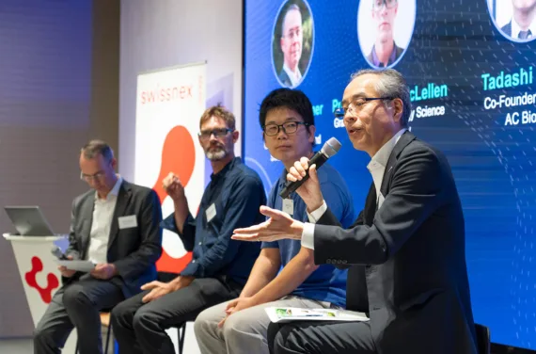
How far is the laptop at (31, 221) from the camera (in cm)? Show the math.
Edge pixels: (4, 207), (53, 235)
True span ≈ 38.2 cm
Span in the image = √((53 - 4)² + (235 - 207)²) = 56 px
Focal length ≈ 740 px
Distance = focal length × true span / span in the image = 740 × 38.2 / 56 = 504.8 cm
